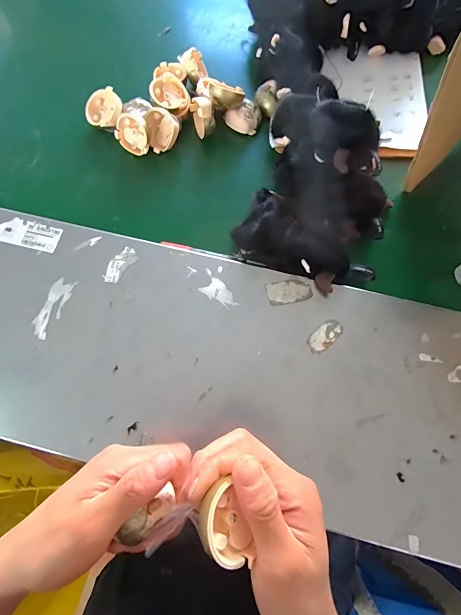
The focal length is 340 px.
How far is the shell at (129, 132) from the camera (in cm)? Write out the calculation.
Opposite edges: (133, 112), (133, 155)
True size ≈ 5.7 cm
Apparent size = 155 - 112 = 43 px
Depth = focal length * true size / apparent size = 340 * 5.7 / 43 = 45.1 cm
